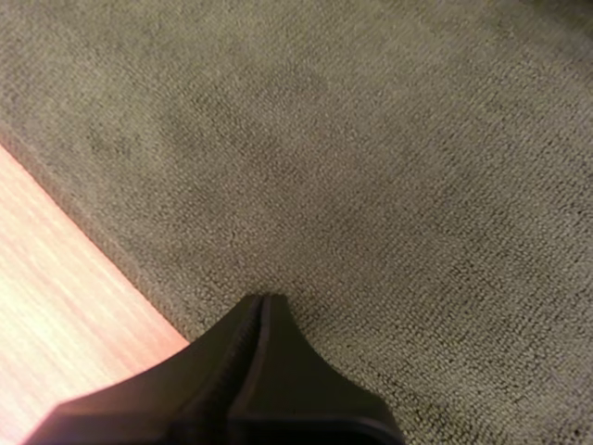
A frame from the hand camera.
Prompt: Compute the depth of the surface at (51,155) in camera coordinates. I need it in mm. Leave out the unit.
Response: 126

Prompt: Q: distance between the surface at (9,216) and the surface at (548,221) (mm)? Leave out the unit.
Response: 190

Prompt: How far would I have to move to get from the surface at (51,155) to the surface at (539,323) in a straight line (mm)? Leave out the unit.
Response: 181

Prompt: What's the camera's distance to the surface at (514,46) (mm)? Leave out the unit.
Response: 130

Prompt: From where this photo was taken, how far away is the surface at (548,221) (mm)? Leave out the unit.
Response: 124

Prompt: How far is the surface at (9,216) from me, looking through this camera (mm)? Leave out the unit.
Response: 127

Prompt: How far away from the viewer does the surface at (512,345) sit (mm)? Leave out the unit.
Response: 122

Prompt: Estimate the camera's range to the surface at (539,323). I need it in mm. Leave out the unit.
Response: 123

